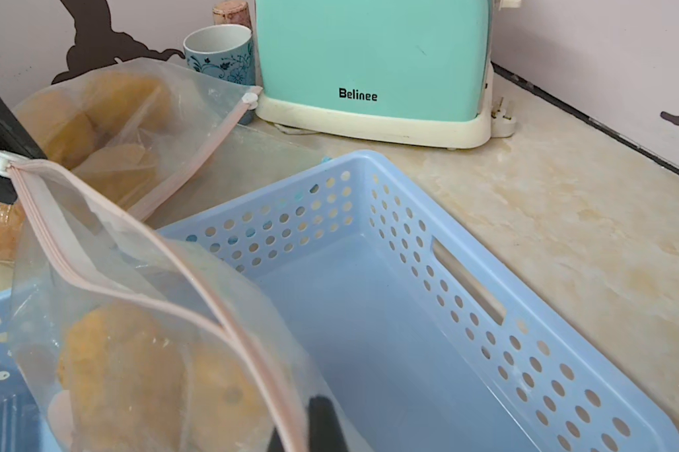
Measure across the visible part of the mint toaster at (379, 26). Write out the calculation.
Real span: about 24.0 cm
Opposite edges: (256, 13), (490, 38)
Apparent span = sqrt((490 - 256)^2 + (38 - 13)^2) = 235 px
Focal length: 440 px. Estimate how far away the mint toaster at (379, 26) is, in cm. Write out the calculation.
Distance from the camera = focal length * real span / apparent span = 440 * 24.0 / 235 = 44.9 cm
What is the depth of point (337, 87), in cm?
48.9
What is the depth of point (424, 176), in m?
0.47
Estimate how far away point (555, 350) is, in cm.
23.5
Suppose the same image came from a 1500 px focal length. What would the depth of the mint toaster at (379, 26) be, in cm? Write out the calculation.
Distance from the camera = focal length * real span / apparent span = 1500 * 24.0 / 235 = 153.2 cm
